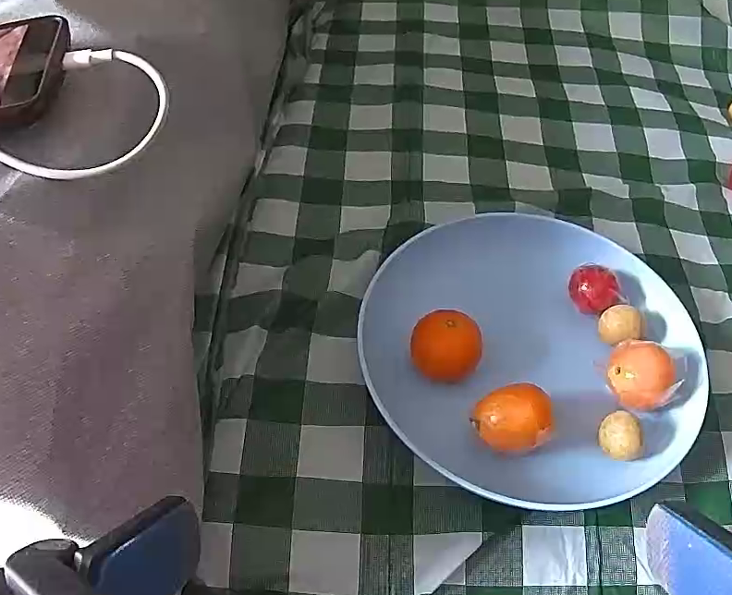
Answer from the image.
Operator: If I'm looking through this camera, how far away is the spot at pixel 248,126? I need it in cm.
Robot: 41.0 cm
Operator: If I'm looking through this camera, how far away is the spot at pixel 699,83? I need it in cm.
Robot: 56.5 cm
Operator: If I'm looking through this camera, how far away is the spot at pixel 311,3? I need it in cm.
Robot: 57.0 cm
Operator: If I'm looking through this camera, how far away is the spot at pixel 450,283? I need it in cm.
Robot: 39.2 cm
Operator: If I'm looking through this camera, how far away is the spot at pixel 115,508? I need it in cm.
Robot: 24.1 cm
Operator: If I'm looking through this camera, how far away is the spot at pixel 532,293? I need it in cm.
Robot: 39.6 cm
Operator: Guess how far the spot at pixel 587,538 is from the lens. I need it in cm.
Robot: 30.8 cm
Operator: Length of the straight line joining the spot at pixel 248,126 and the spot at pixel 699,83? I need it in cm.
Robot: 42.0 cm
